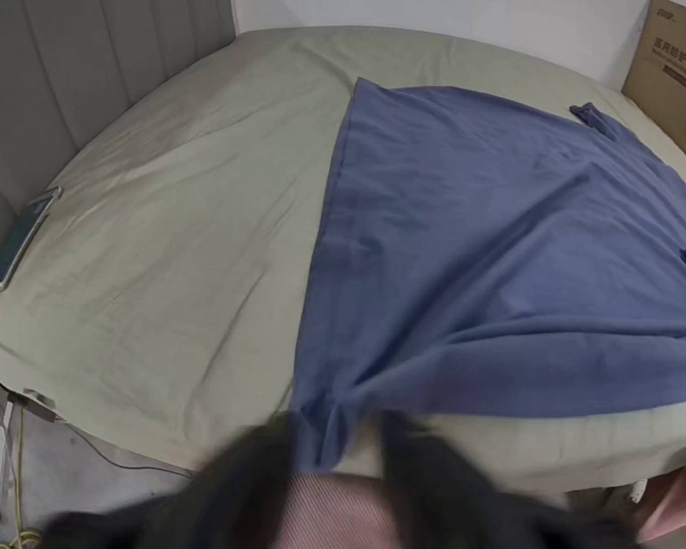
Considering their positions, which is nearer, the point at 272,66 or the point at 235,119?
the point at 235,119

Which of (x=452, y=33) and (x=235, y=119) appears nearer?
(x=235, y=119)

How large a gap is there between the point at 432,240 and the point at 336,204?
0.09 metres

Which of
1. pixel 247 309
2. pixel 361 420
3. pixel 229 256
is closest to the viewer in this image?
pixel 361 420

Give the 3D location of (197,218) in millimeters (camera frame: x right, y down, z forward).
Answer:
(-127, -50, 256)

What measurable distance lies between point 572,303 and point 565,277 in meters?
0.03

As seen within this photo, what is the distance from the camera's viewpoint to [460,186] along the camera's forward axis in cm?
27.6

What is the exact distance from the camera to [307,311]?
7.86 inches

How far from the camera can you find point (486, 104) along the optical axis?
0.40m

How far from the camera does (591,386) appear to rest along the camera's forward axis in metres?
0.16

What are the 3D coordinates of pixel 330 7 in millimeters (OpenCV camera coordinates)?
(-37, -895, 814)

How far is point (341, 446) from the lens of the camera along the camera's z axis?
14.2 cm

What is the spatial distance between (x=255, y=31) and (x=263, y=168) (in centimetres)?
92.6

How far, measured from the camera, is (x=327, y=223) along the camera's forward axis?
0.818 ft

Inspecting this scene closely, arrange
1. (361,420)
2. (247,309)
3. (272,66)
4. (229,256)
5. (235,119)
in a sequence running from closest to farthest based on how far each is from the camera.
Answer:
1. (361,420)
2. (247,309)
3. (229,256)
4. (235,119)
5. (272,66)

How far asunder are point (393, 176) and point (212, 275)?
0.18m

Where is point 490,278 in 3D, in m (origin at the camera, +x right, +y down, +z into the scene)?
(0.104, 0.003, 0.208)

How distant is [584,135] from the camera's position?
381mm

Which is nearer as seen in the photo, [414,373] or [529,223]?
[414,373]

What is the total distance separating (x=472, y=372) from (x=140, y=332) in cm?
21.6

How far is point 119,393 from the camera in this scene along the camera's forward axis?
0.16 meters

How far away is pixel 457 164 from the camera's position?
29.9 centimetres

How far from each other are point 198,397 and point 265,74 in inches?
21.89
